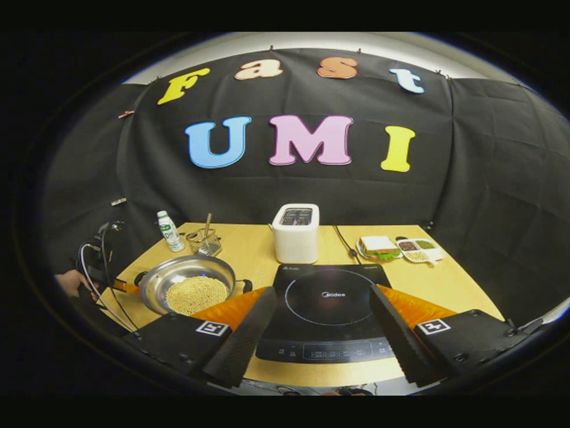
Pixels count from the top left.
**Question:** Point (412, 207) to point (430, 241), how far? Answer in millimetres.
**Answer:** About 324 millimetres.

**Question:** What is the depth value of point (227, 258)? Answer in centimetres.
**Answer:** About 57.4 centimetres.

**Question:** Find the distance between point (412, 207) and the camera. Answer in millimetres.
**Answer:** About 765 millimetres.

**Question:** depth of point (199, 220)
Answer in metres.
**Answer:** About 0.915 metres.

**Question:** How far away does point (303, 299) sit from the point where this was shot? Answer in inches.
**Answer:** About 12.9 inches.

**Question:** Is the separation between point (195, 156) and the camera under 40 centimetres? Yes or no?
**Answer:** No.

